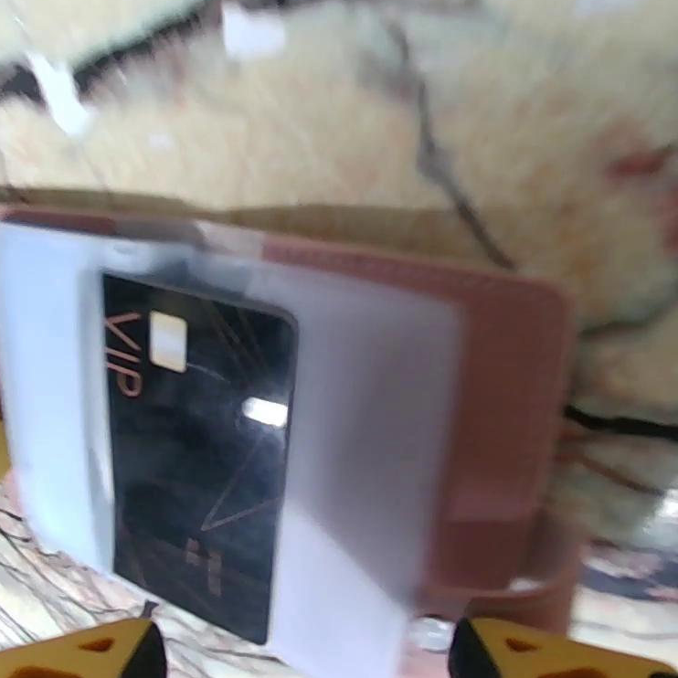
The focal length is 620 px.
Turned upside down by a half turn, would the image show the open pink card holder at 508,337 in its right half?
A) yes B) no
B) no

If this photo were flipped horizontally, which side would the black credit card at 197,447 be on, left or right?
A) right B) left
A) right

